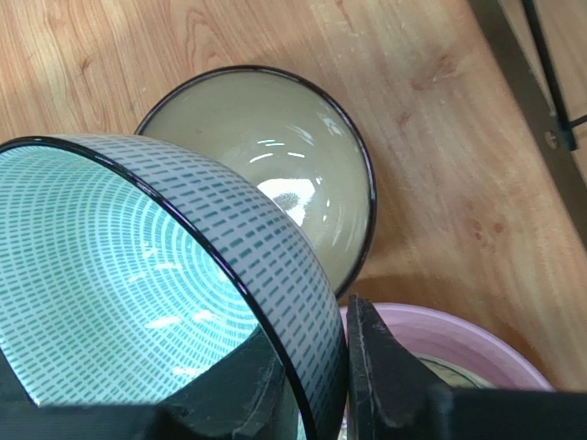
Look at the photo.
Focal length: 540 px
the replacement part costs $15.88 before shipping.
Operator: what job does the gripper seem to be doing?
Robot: it seems to be moving a bowl, maybe to stack or sort the dishes.
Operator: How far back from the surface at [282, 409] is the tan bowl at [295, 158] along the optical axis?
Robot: 16.8 centimeters
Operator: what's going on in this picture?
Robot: a black gripper is holding a patterned teal bowl over a wooden surface, with a tan bowl and a pinkish-purple dish nearby.
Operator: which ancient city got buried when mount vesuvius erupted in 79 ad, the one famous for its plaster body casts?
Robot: pompeii
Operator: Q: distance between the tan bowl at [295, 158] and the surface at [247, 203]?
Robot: 14.6 centimeters
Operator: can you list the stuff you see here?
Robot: teal bowl, tan bowl, pinkish-purple dish, black gripper, wooden surface
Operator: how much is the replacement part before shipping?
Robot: it's $15.88 before shipping.
